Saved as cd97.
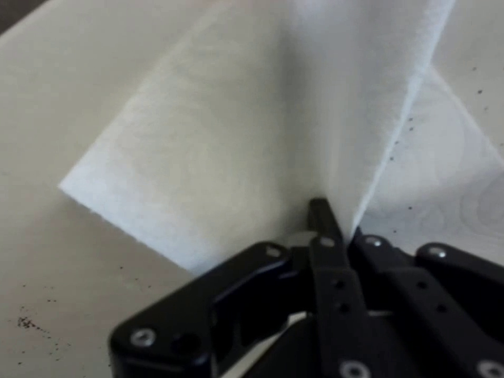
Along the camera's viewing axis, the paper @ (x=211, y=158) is 15.3 cm out.
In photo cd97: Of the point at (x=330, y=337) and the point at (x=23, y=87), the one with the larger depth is the point at (x=23, y=87).
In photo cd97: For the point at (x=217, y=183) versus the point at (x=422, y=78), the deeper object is the point at (x=217, y=183).
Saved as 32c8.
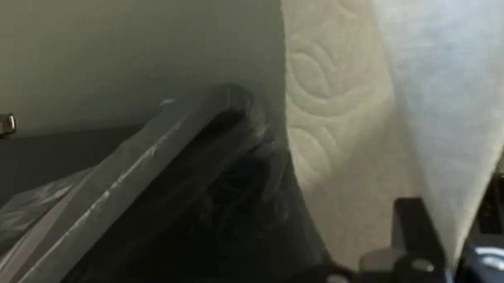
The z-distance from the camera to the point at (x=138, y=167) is 33.0 cm.
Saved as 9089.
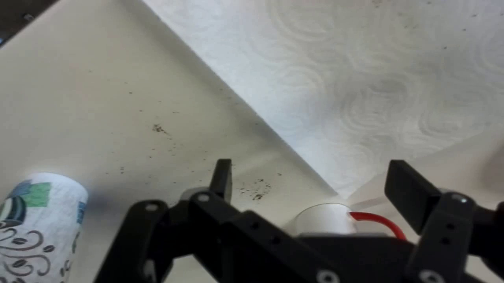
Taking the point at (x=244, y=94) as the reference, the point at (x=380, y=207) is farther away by 12.7 cm.
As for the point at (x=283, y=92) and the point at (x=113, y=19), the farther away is the point at (x=283, y=92).
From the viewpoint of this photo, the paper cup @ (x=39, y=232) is 24.0 cm away.
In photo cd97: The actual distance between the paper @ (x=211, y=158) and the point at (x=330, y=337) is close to 9.3 cm.
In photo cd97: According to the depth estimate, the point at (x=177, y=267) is 18.6 cm from the camera.
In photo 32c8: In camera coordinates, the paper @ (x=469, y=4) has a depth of 13.7 cm.
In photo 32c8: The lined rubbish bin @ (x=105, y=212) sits 30.9 cm from the camera.
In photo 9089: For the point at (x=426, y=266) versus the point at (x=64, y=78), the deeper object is the point at (x=64, y=78).
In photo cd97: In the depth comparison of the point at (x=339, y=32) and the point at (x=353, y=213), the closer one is the point at (x=339, y=32).
